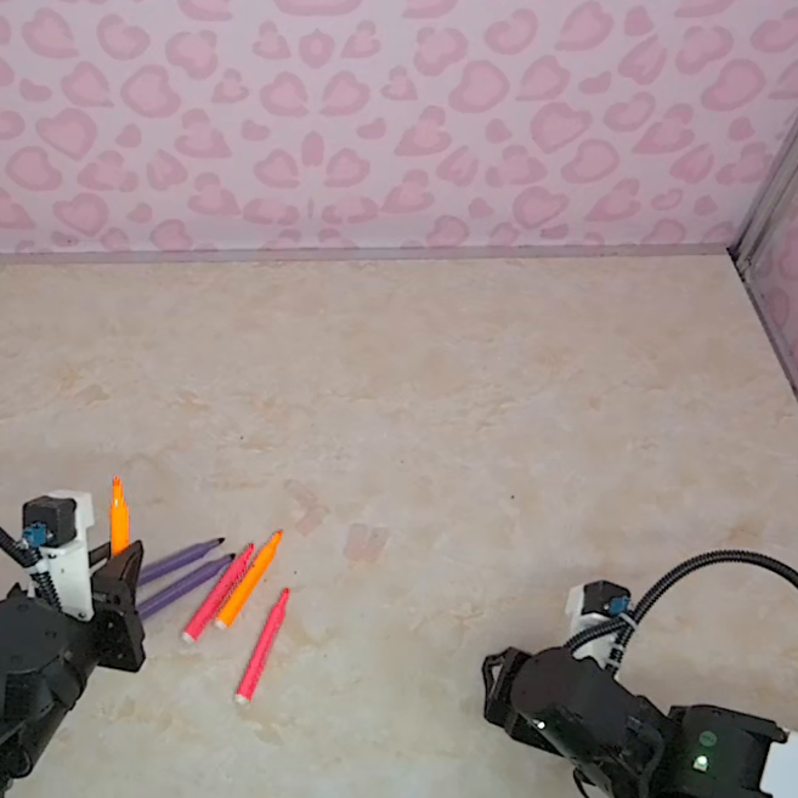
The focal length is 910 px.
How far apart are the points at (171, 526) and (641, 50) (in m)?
0.754
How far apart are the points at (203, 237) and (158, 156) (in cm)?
14.3
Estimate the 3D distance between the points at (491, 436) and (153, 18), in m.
0.607
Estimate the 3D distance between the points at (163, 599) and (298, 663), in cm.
14.8
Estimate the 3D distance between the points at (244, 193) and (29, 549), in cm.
67.1
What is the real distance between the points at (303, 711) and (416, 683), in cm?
11.2
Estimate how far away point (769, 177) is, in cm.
117.4
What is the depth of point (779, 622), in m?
0.912
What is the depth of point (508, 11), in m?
0.999
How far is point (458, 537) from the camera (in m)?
0.965
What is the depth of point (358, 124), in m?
1.113
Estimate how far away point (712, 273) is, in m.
1.223
